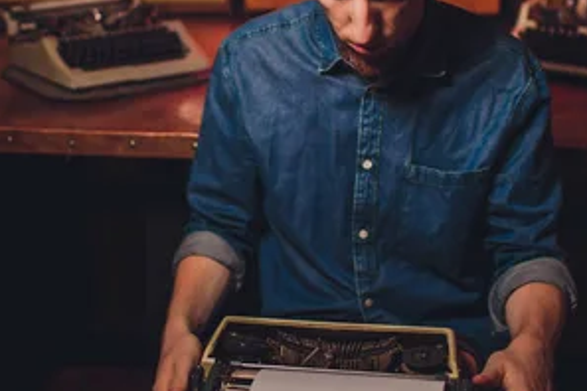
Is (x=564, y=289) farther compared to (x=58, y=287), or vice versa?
(x=58, y=287)

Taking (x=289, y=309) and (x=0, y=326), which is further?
(x=0, y=326)

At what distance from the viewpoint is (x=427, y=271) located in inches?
79.8

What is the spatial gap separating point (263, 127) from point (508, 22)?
4.80 ft

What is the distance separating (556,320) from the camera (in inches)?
71.3

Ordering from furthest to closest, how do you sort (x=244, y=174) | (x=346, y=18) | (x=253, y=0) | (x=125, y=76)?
(x=253, y=0), (x=125, y=76), (x=244, y=174), (x=346, y=18)

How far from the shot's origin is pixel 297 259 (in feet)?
6.77

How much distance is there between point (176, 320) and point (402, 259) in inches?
16.8

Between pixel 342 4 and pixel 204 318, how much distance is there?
575mm

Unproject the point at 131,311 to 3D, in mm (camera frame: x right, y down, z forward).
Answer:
(-475, 338, 3358)

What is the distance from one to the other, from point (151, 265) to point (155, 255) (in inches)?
1.4

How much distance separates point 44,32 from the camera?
2.76m

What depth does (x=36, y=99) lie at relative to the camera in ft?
8.38

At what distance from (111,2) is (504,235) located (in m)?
1.41

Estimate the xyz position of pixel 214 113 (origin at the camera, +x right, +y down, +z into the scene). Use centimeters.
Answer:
(-14, -15, 205)

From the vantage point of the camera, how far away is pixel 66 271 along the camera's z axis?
3.36m

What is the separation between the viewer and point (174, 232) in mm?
3229

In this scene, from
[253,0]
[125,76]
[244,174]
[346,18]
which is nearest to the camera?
[346,18]

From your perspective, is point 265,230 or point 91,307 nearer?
point 265,230

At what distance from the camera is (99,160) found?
10.6ft

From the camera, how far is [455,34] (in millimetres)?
1996

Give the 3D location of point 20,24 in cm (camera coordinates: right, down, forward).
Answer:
(-67, -42, 278)

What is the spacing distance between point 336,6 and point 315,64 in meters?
0.25
